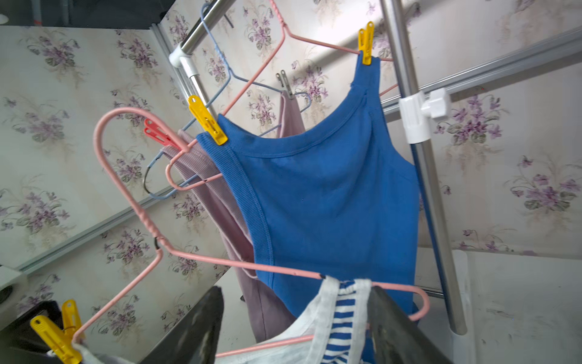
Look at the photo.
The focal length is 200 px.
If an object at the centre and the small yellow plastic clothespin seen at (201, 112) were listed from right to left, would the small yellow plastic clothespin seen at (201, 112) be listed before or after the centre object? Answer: after
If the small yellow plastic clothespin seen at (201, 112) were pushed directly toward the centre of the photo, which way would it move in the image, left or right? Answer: right
